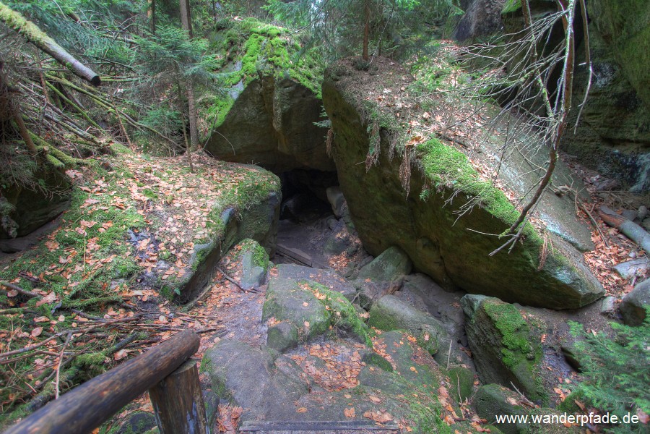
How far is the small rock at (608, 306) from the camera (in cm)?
466.0
